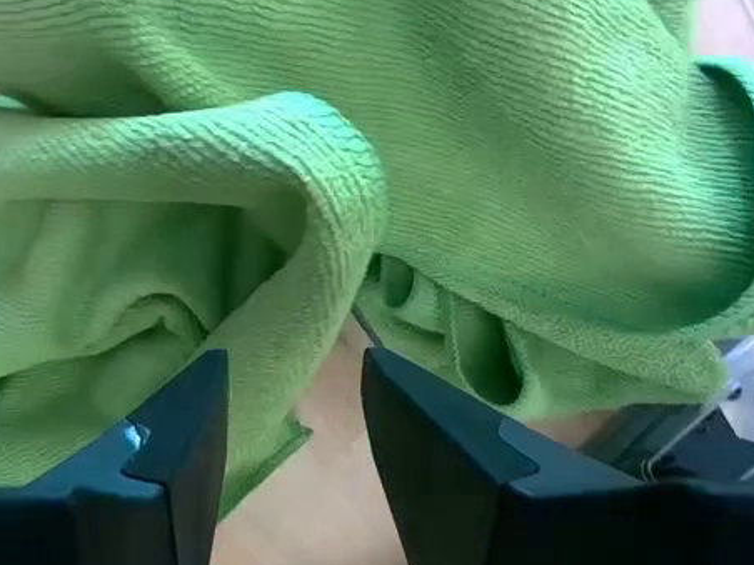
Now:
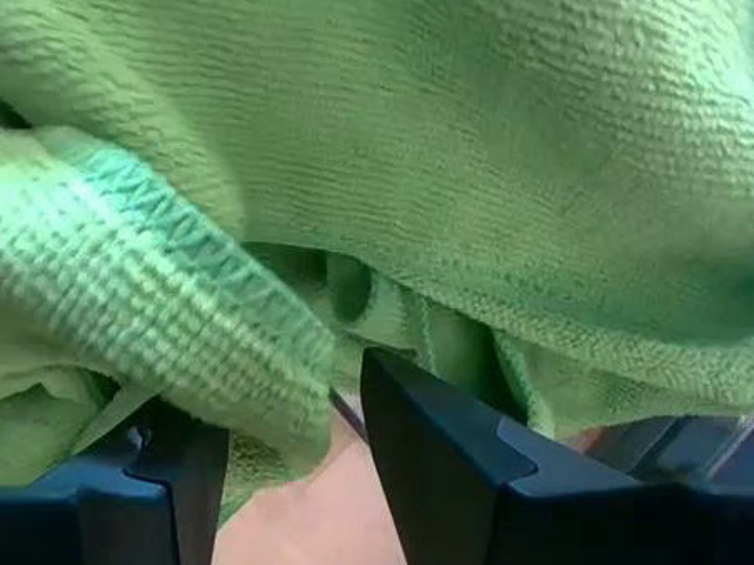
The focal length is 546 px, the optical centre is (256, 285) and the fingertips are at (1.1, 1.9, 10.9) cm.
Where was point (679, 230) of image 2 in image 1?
[631, 255]
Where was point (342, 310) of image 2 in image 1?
[390, 299]
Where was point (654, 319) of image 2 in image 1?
[618, 317]
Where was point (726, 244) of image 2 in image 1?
[663, 266]
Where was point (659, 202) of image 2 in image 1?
[615, 235]
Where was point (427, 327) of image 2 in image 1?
[453, 315]
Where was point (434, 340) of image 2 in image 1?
[457, 326]
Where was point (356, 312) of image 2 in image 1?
[400, 301]
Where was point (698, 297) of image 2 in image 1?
[647, 302]
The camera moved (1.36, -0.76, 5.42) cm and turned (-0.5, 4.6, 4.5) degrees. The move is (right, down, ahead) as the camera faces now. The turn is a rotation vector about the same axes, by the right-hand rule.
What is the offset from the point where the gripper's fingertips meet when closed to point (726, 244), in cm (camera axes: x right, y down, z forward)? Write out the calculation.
In image 1: (663, 266)
Lens distortion: small
With the camera's turn undone = (663, 266) rotated by (0.5, -4.6, -4.5) degrees = (596, 234)
Shift in x = 596 - 726 = -130 px
Pixels from centre = 596 - 256 = 340 px
Depth = (focal length * move right - pixels from centre * move ahead) / shift = (546 * 1.36 - 340 * 5.42) / (-130) = (742.56 - 1842.8) / (-130) = -1100.24 / (-130) = 8.5 cm
Right of the camera = (x - centre x) * depth / focal length = (726 - 256) * 8.5 / 546 = 7.3 cm
Down from the camera = (y - centre y) * depth / focal length = (244 - 285) * 8.5 / 546 = -0.6 cm
Offset = (right, down, depth) - fingertips = (7.3, -0.6, 8.5) - (1.1, 1.9, 10.9) = (6.2, -2.5, -2.4) cm
If I closed now, would that point be between the fingertips? no
